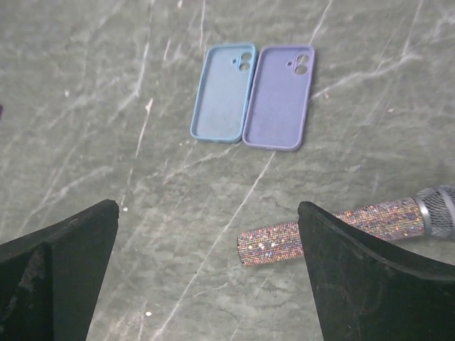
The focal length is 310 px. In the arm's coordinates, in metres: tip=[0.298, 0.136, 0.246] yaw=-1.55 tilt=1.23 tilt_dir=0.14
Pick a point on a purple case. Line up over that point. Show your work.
Purple case: at (278, 96)
Spot straight below the gripper: (272, 246)
Error right in the image ≈ 0.013 m
Error up in the image ≈ 0.201 m
Image right, in the arm's axes = (cos(yaw), sin(yaw)) = (cos(-1.55), sin(-1.55)) = (0.021, -1.000)
Image up, in the arm's axes = (-sin(yaw), cos(yaw)) = (1.000, 0.021)
Move = error right × image right + error up × image up = 0.013 × (0.021, -1.000) + 0.201 × (1.000, 0.021) = (0.201, -0.009) m
New position = tip + move = (0.298, 0.136) + (0.201, -0.009) = (0.499, 0.127) m
Length of the move = √(0.201² + (-0.009)²) = 0.201 m
Already lined up (within 0.02 m)? 0.201 ≥ 0.02, so no
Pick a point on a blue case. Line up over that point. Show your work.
Blue case: at (222, 93)
Spot straight below the gripper: (272, 246)
Error right in the image ≈ -0.065 m
Error up in the image ≈ 0.218 m
Image right, in the arm's axes = (cos(yaw), sin(yaw)) = (cos(-1.55), sin(-1.55)) = (0.021, -1.000)
Image up, in the arm's axes = (-sin(yaw), cos(yaw)) = (1.000, 0.021)
Move = error right × image right + error up × image up = -0.065 × (0.021, -1.000) + 0.218 × (1.000, 0.021) = (0.217, 0.070) m
New position = tip + move = (0.298, 0.136) + (0.217, 0.070) = (0.515, 0.206) m
Length of the move = √(0.217² + 0.070²) = 0.228 m
Already lined up (within 0.02 m)? 0.228 ≥ 0.02, so no
